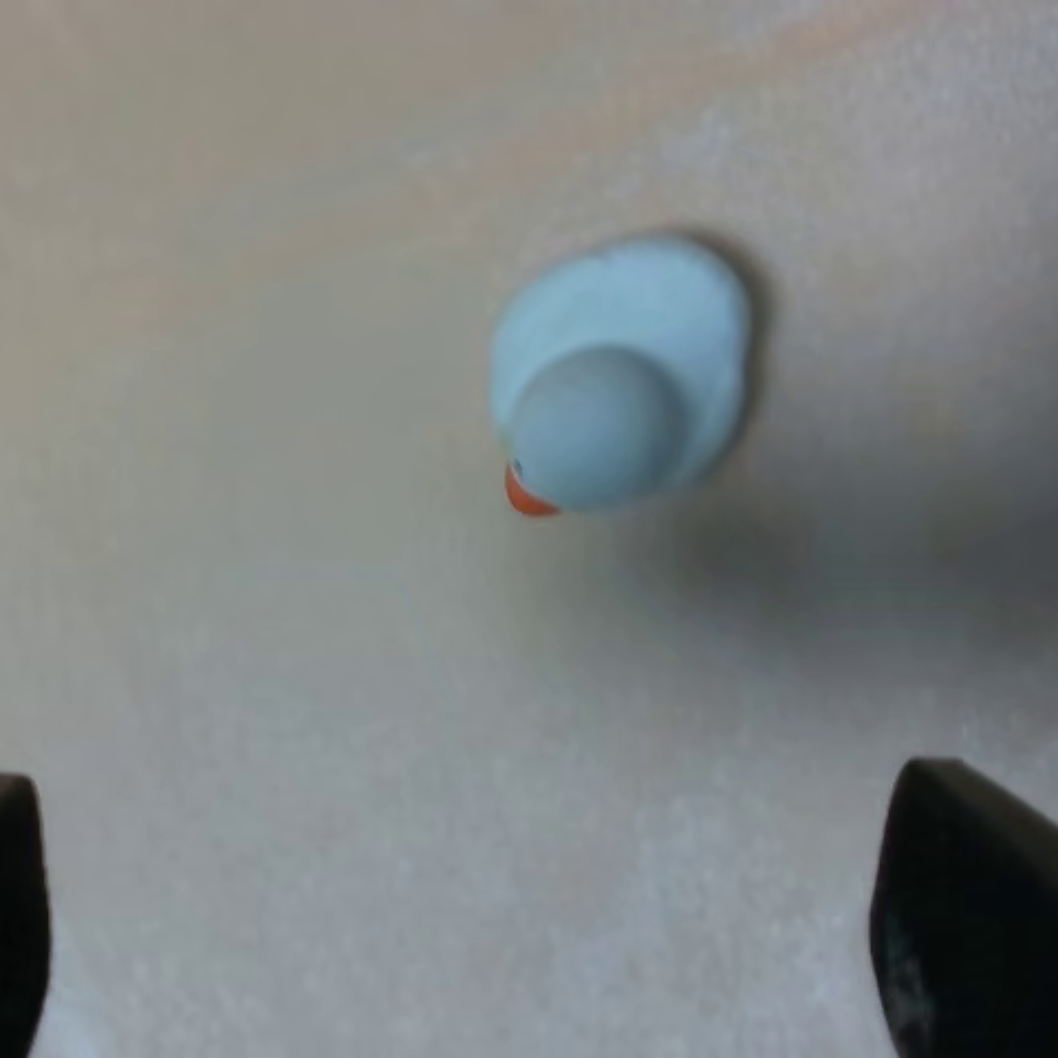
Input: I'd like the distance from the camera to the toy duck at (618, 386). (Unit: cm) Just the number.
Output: 22.4
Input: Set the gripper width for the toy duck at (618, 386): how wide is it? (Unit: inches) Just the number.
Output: 1.8
